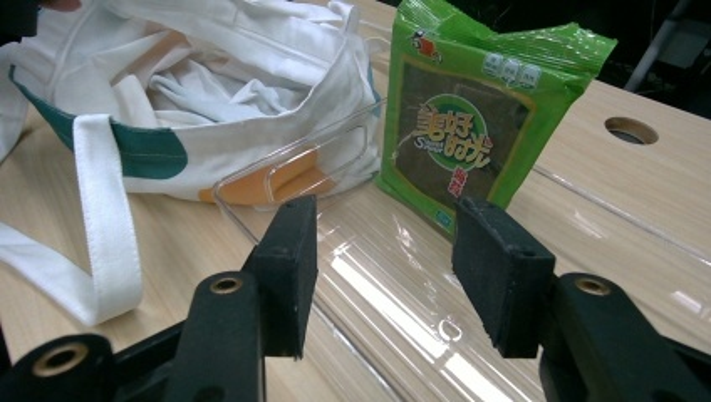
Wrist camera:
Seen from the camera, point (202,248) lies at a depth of 26.6 cm.
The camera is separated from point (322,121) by 23.8 cm.
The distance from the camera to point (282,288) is 7.1 cm.
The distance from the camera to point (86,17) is 36.5 cm.
